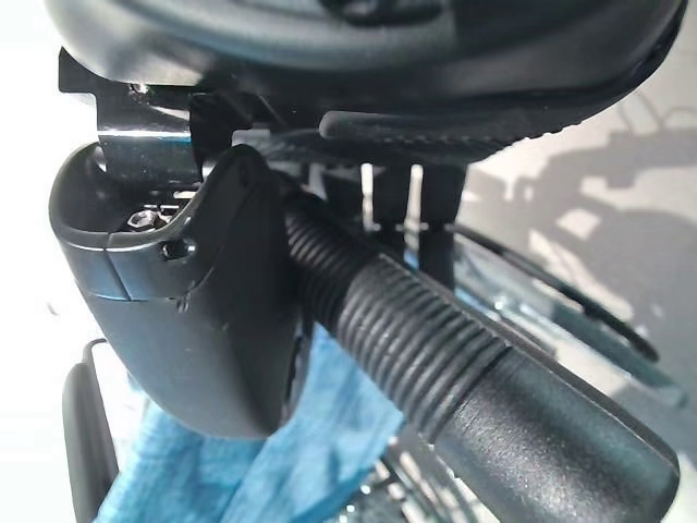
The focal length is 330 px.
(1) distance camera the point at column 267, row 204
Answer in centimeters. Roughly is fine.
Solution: about 7cm
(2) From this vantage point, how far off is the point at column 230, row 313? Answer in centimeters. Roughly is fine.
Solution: about 6cm
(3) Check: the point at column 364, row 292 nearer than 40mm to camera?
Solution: nope
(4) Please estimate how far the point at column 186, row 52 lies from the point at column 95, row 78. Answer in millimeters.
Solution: about 22mm
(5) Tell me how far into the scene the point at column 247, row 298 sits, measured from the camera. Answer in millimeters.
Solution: about 65mm
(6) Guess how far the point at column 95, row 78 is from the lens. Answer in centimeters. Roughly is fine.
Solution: about 5cm
